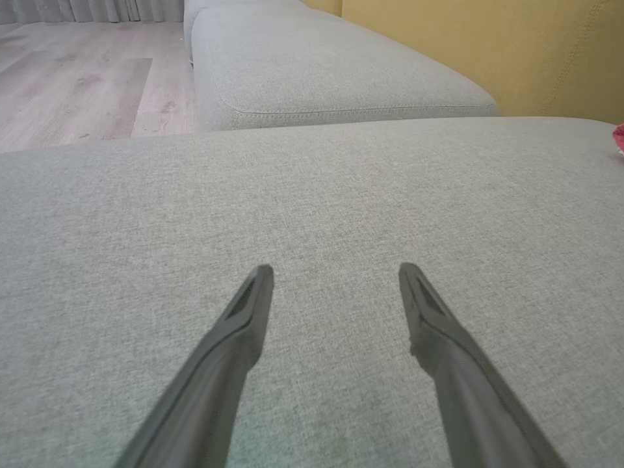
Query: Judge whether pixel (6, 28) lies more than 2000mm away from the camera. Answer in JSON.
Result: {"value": true}
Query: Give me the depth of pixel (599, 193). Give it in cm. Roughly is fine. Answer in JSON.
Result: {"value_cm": 24}
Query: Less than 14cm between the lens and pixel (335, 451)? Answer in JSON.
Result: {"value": true}
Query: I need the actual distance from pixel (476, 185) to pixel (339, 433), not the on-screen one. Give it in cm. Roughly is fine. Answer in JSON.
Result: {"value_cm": 20}
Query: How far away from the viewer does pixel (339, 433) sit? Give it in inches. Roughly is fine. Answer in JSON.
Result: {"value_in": 4}
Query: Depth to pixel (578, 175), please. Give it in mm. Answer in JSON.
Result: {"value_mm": 263}
